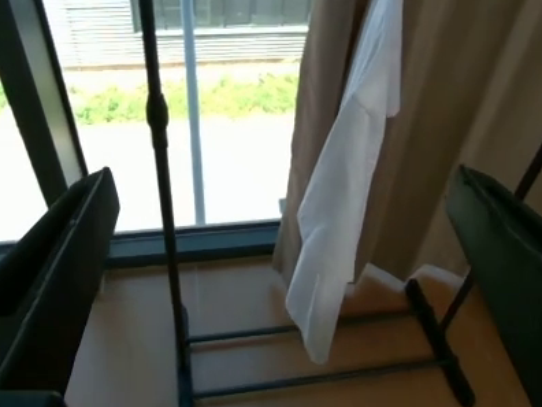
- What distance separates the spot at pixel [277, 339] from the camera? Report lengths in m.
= 1.3
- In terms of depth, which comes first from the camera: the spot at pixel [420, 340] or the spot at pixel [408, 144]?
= spot at pixel [408, 144]
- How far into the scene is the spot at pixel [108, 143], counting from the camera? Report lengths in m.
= 1.4
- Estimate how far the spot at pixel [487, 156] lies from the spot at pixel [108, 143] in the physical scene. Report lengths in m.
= 1.1
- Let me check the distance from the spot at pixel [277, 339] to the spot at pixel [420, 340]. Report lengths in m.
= 0.4
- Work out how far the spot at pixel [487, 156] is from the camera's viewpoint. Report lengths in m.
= 1.2
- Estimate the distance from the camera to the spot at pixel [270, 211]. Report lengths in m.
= 1.7
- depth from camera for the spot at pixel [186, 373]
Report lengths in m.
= 1.2
